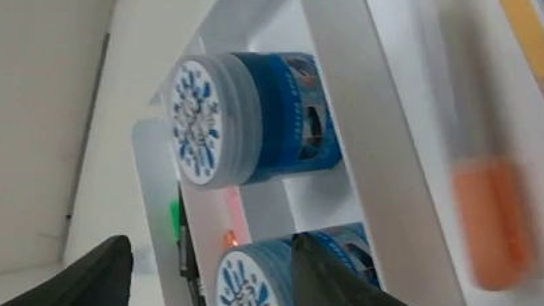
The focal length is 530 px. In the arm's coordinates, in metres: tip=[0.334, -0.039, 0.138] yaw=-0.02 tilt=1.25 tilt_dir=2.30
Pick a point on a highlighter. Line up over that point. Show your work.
Highlighter: at (487, 189)
Going straight down, the gripper lands at: (472, 211)
Gap right in the picture: about 0.007 m
Gap up in the picture: about 0.010 m
Picture right, in the arm's axes = (cos(yaw), sin(yaw)) = (cos(-0.02), sin(-0.02)) = (1.000, -0.020)
Picture up, in the arm's axes = (-sin(yaw), cos(yaw)) = (0.020, 1.000)
Move = gap right * picture right + gap up * picture up = 0.007 * (1.000, -0.020) + 0.010 * (0.020, 1.000) = (0.007, 0.010) m
Goal = tip + move = (0.334, -0.039) + (0.007, 0.010) = (0.341, -0.029) m
Distance to move = sqrt(0.007^2 + 0.010^2) = 0.012 m
Lined up to begin with (within 0.02 m)? 0.012 < 0.02, so yes
